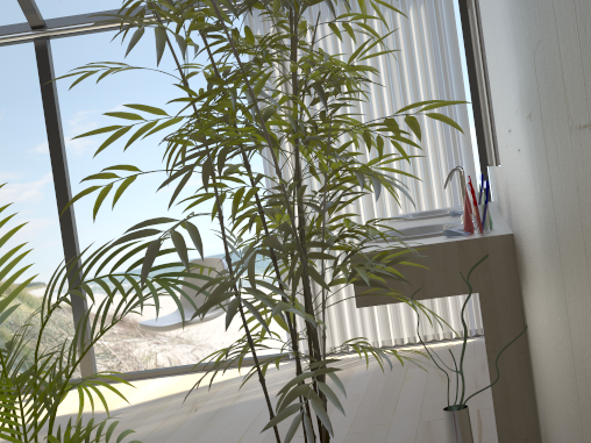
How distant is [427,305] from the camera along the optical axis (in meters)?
5.82

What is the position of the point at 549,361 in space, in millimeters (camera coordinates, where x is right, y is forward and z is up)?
(520, 2077, -287)

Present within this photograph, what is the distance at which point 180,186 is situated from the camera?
195 centimetres

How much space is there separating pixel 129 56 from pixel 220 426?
12328 mm

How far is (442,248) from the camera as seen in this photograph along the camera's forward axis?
129 inches

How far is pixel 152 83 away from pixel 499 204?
12.5 metres

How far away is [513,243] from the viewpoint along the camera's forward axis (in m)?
3.24

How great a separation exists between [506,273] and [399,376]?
1.97 meters

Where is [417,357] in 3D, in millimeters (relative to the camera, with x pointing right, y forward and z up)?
(657, 5538, -734)

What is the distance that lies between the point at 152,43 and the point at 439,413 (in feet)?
42.3

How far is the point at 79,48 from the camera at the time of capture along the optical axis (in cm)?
1613

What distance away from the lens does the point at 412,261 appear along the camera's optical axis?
3.30 metres

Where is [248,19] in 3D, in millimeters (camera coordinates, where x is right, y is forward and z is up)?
(-263, 5879, 1149)

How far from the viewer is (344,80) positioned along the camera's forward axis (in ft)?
7.46

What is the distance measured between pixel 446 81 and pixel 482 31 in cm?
192

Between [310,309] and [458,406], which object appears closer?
[310,309]

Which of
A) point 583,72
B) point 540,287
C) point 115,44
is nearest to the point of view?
point 583,72

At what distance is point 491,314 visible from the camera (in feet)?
10.7

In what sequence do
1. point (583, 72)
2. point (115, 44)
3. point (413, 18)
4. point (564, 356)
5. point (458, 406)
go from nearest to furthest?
point (583, 72) < point (564, 356) < point (458, 406) < point (413, 18) < point (115, 44)

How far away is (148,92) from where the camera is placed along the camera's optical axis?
1632 centimetres

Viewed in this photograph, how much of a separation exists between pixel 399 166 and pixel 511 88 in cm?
361

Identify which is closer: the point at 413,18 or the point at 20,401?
the point at 20,401

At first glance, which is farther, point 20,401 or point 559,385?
point 20,401
